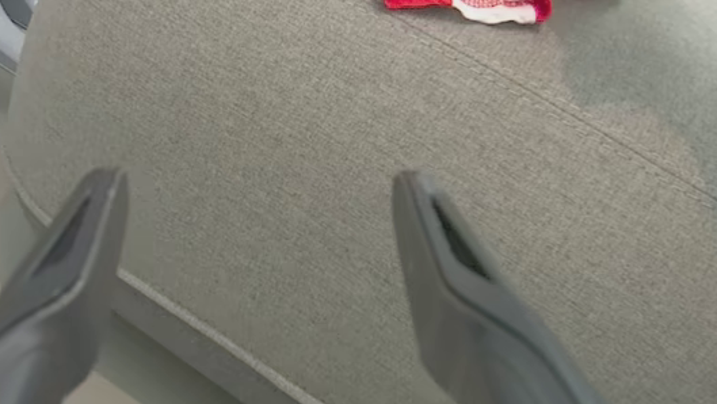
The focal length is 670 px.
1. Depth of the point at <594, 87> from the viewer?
About 0.317 m.
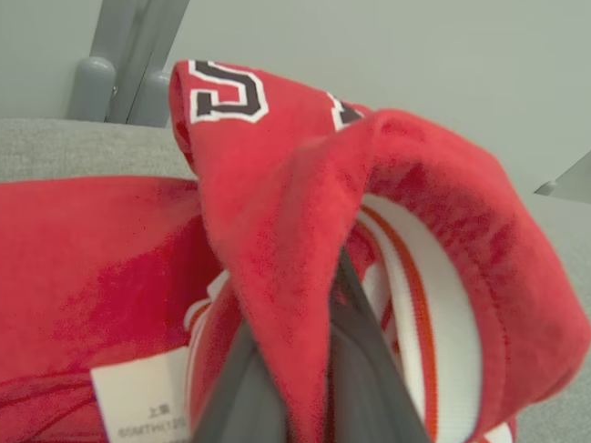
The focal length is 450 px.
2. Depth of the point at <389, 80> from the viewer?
About 0.640 m.
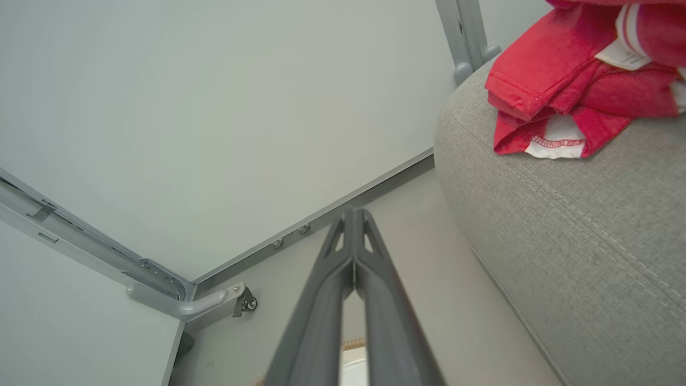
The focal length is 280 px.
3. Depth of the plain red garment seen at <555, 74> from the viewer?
About 0.196 m.
